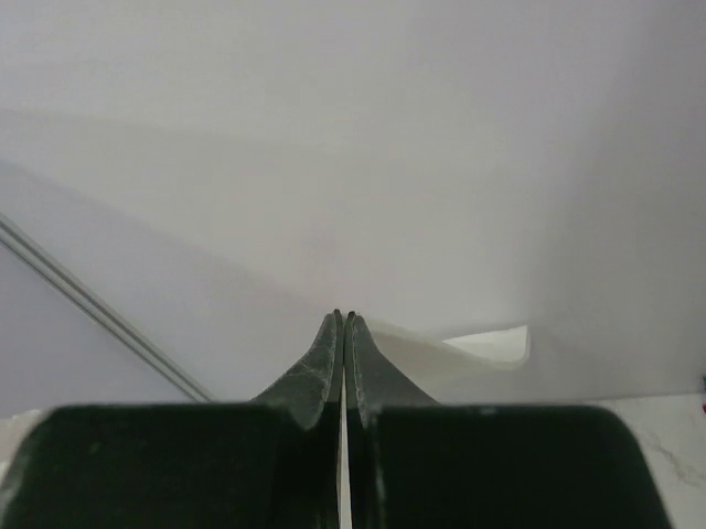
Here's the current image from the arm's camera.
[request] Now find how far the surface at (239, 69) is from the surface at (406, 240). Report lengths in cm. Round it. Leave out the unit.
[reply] 27
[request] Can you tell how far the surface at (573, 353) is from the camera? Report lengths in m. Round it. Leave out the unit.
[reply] 0.60
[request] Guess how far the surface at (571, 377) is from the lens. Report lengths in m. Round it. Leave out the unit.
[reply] 0.64
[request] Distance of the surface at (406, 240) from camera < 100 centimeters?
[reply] yes
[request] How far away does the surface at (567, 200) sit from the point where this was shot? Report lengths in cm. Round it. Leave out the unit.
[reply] 45
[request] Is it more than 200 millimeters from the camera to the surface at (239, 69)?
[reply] yes
